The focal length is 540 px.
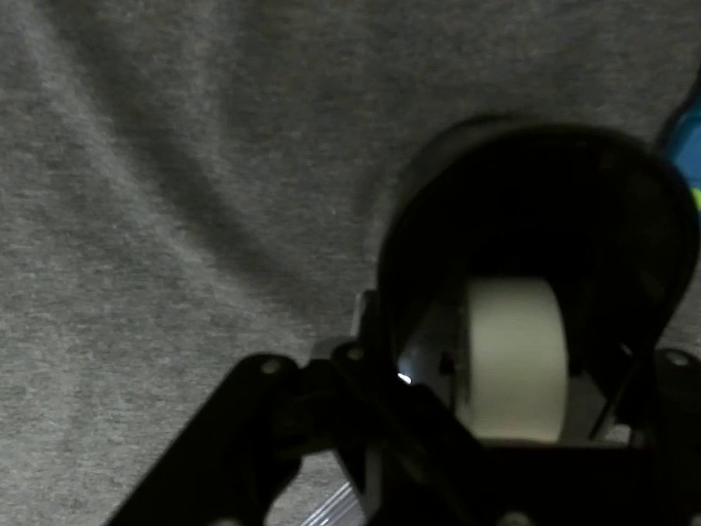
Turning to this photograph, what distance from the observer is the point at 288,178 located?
0.163 meters

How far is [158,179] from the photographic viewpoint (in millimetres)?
167

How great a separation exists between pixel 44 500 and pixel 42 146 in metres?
0.151

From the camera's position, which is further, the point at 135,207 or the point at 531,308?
the point at 135,207

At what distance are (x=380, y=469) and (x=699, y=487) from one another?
53 millimetres

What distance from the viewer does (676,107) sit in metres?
0.146

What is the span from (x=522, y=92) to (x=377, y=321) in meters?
0.075

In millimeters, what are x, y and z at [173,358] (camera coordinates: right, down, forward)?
(-62, 34, 195)

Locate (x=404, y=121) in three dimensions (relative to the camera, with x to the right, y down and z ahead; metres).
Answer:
(0.016, -0.041, 0.153)

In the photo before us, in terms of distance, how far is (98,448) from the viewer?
8.50 inches

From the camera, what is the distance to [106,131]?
0.530ft

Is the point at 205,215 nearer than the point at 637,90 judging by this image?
No

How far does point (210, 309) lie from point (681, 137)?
153 mm

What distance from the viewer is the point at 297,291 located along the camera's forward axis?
7.07 inches

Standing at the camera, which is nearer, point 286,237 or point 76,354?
point 286,237

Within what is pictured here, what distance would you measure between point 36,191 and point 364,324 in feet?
0.363

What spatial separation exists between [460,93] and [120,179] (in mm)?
104

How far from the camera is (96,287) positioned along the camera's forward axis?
0.184 metres

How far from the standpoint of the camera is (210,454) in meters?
0.091

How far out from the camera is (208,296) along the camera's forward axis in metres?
0.183

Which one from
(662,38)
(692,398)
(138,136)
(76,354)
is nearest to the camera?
(692,398)

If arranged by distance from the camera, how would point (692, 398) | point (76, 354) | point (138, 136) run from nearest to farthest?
1. point (692, 398)
2. point (138, 136)
3. point (76, 354)

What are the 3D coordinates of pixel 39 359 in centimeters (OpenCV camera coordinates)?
(-11.0, 3.5, 19.9)
